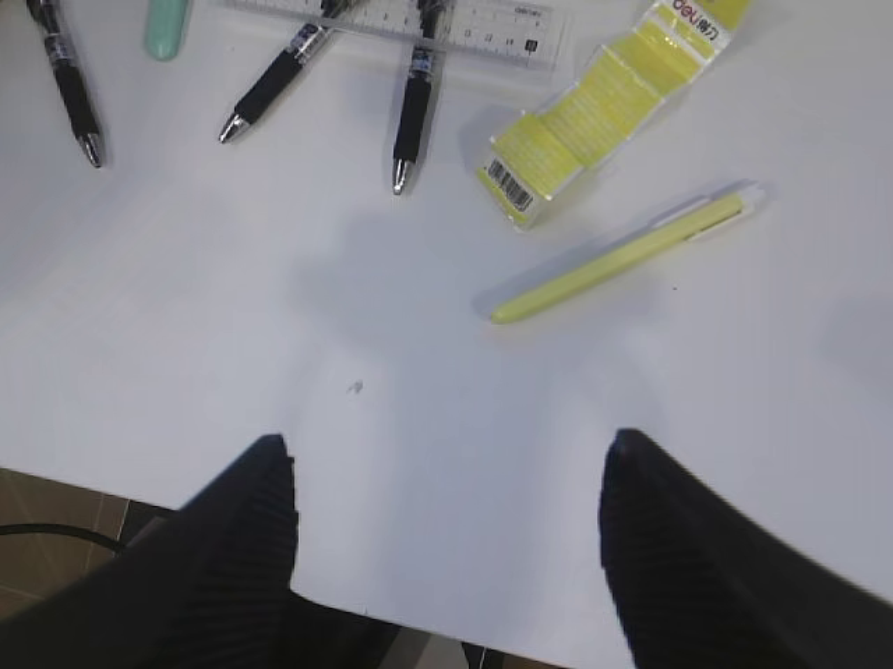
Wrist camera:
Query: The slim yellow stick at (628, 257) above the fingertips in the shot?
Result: Yep.
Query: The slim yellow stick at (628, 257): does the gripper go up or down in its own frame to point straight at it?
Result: In the end effector's frame, pointing straight at the slim yellow stick at (628, 257) requires the gripper to move down.
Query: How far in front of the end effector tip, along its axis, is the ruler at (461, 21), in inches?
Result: Ignoring sideways offset, the ruler at (461, 21) is ahead of the fingertips along the approach axis by 10 in.
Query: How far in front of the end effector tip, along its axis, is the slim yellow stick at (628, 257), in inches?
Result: Ignoring sideways offset, the slim yellow stick at (628, 257) is ahead of the fingertips along the approach axis by 7 in.
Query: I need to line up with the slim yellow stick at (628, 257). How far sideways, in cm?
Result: With respect to the gripper tips, the lateral displacement of the slim yellow stick at (628, 257) is 8 cm to the right.
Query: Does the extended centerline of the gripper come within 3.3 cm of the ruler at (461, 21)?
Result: nope
